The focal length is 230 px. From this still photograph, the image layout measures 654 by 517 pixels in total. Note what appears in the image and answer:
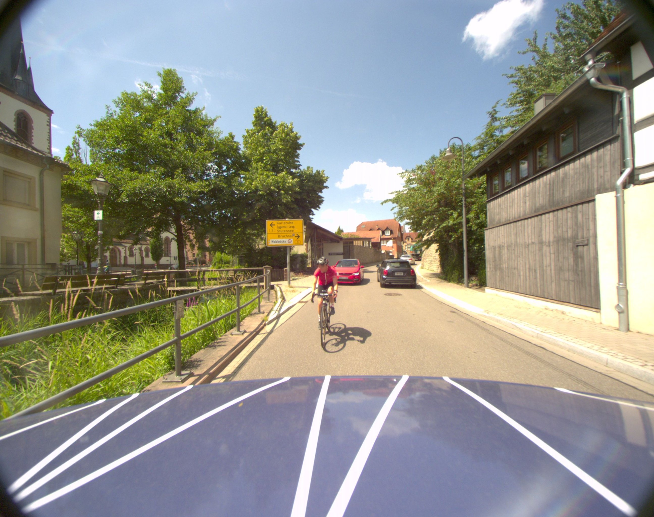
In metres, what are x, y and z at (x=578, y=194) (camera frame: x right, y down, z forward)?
(5.51, -1.46, 5.05)

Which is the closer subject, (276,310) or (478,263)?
(276,310)

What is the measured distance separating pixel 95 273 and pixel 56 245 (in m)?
8.09

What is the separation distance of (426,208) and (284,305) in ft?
27.7

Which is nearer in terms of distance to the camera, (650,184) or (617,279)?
(650,184)

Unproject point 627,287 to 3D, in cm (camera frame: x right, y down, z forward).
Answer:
(528, 47, 406)

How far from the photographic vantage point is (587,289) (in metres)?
4.78

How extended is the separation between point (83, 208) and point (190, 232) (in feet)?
25.5

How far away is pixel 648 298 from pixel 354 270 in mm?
10008

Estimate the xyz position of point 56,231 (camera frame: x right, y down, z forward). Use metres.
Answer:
(-13.92, -1.52, 11.77)

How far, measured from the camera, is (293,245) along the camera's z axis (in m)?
10.9

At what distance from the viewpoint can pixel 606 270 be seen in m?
4.36

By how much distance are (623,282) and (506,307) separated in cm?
342

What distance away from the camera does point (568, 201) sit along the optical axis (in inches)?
209

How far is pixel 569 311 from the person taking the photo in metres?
5.20

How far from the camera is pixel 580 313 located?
4905 mm

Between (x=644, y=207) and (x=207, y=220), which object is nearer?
(x=644, y=207)

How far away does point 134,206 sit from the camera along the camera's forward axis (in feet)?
48.2

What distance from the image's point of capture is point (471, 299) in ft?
28.9

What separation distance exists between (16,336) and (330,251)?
2339 cm

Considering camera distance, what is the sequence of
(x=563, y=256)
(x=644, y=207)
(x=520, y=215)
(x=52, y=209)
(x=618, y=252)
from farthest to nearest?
(x=52, y=209), (x=520, y=215), (x=563, y=256), (x=618, y=252), (x=644, y=207)

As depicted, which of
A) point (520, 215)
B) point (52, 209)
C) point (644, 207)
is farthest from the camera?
point (52, 209)

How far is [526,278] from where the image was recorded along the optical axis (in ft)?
21.6
